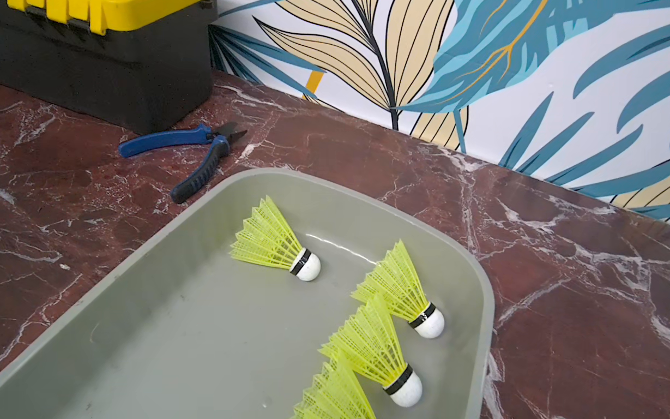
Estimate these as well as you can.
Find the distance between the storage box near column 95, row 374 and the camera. Roughly 10.0 inches.
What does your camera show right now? It shows yellow shuttlecocks in a grey-green tray on a dark red marbled surface, with blue-handled pliers and a black and yellow box behind it.
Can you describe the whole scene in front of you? A grey-green tray holding yellow shuttlecocks with white bases sits on a dark reddish-brown marbled surface. Behind it lie a pair of pliers with blue handles, next to a black box with a yellow top. The backdrop is white with a pattern of large blue and beige leaves.
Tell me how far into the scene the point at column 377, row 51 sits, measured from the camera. 22.1 inches from the camera.
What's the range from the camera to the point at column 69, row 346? Looks like 9.1 inches.
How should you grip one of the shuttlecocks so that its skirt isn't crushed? Gently, by its rounded base.
